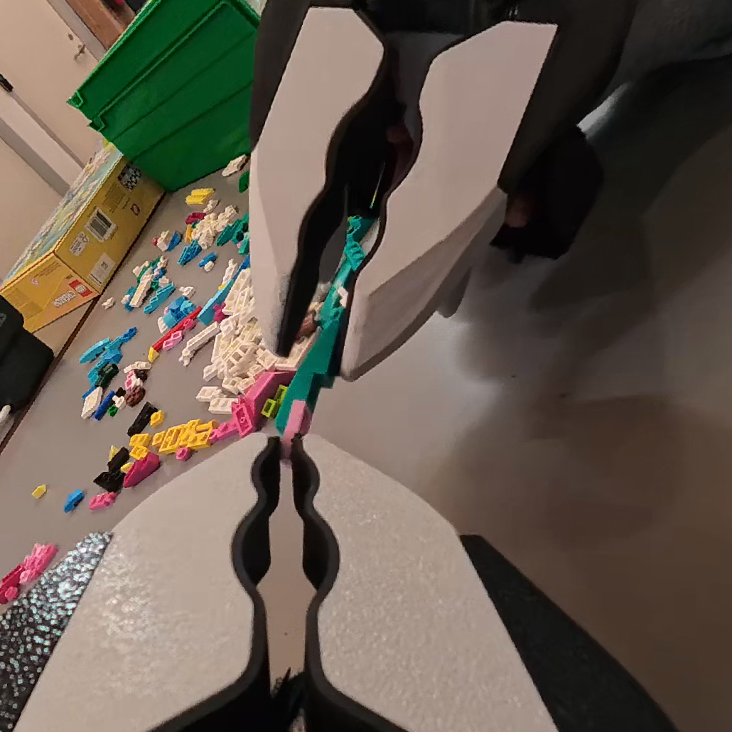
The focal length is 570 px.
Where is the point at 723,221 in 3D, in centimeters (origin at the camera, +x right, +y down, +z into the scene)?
(10.1, -3.6, 19.7)

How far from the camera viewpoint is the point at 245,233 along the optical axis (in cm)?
42.8

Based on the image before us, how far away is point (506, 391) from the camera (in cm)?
19.6

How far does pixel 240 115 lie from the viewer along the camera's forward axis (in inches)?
20.83

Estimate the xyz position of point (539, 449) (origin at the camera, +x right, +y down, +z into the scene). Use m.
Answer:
(0.048, 0.027, 0.173)

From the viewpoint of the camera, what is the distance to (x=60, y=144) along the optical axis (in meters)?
4.34

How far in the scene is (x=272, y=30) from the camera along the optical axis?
17.9 centimetres

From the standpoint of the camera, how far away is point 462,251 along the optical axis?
5.96 inches

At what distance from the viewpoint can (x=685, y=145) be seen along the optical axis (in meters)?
0.23

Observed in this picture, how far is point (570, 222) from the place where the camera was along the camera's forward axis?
19.5 centimetres

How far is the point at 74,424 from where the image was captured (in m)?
0.41
